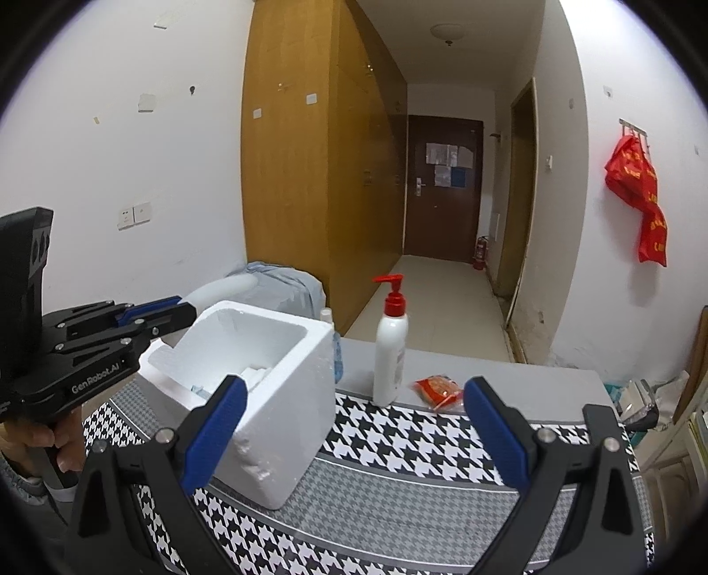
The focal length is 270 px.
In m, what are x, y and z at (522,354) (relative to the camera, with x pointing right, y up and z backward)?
(1.097, -0.352, -1.506)

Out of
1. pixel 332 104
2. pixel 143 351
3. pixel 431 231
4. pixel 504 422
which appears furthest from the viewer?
pixel 431 231

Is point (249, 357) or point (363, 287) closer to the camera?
point (249, 357)

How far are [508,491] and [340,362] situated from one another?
338mm

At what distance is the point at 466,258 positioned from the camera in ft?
11.811

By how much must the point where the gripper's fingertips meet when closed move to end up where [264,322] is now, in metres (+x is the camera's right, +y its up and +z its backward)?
(-0.112, 0.010, -0.193)

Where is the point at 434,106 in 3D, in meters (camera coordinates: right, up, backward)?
(1.084, 2.647, -2.871)

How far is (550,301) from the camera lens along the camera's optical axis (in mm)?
1217

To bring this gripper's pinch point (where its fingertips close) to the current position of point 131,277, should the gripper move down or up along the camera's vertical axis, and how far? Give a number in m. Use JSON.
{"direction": "up", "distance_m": 0.138}

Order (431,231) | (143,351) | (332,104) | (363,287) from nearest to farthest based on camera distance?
(143,351)
(332,104)
(363,287)
(431,231)

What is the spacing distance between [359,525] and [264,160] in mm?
1632

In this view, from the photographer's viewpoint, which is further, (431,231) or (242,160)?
(431,231)

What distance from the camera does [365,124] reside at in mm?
1642

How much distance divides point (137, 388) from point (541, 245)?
1.979 meters

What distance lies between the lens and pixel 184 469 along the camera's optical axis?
57mm

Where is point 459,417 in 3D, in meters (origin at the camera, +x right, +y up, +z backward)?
(0.158, -0.175, -0.360)

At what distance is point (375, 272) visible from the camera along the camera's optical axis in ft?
8.236

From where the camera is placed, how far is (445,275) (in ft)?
10.341

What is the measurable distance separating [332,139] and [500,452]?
1498mm

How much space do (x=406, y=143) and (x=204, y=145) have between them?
9.608ft

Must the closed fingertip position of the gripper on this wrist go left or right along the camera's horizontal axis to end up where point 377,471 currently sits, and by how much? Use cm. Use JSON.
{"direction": "right", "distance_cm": 2.8}

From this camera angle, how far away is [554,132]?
1.035 meters

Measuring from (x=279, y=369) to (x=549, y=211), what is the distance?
5.683 ft

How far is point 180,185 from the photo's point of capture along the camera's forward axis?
1.041 metres

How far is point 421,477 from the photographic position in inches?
10.85

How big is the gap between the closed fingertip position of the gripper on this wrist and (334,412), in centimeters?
25.3

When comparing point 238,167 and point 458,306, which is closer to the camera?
point 238,167
